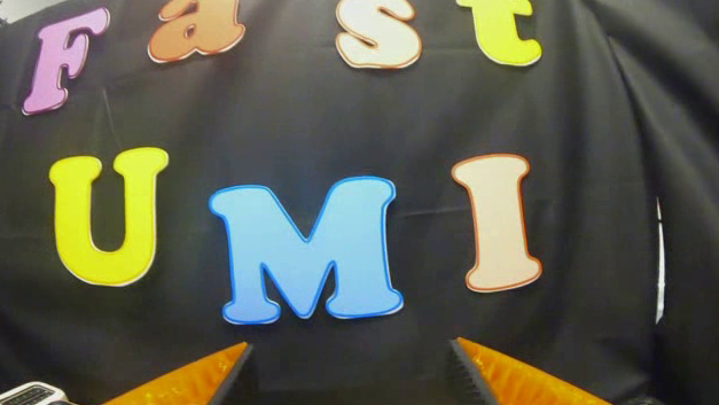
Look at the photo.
The estimated depth of the surface at x=448, y=235 from the camera is 67.3 centimetres.
The estimated depth of the surface at x=364, y=114 from the camera is 68.9 centimetres.
The estimated depth of the surface at x=314, y=286 from the camera is 64.5 centimetres.
The estimated depth of the surface at x=633, y=224 from the camera is 63.8 centimetres.
The estimated depth of the surface at x=518, y=390 from the camera is 10.4 centimetres.
The estimated depth of the surface at x=251, y=155 from the camera is 65.8 centimetres.
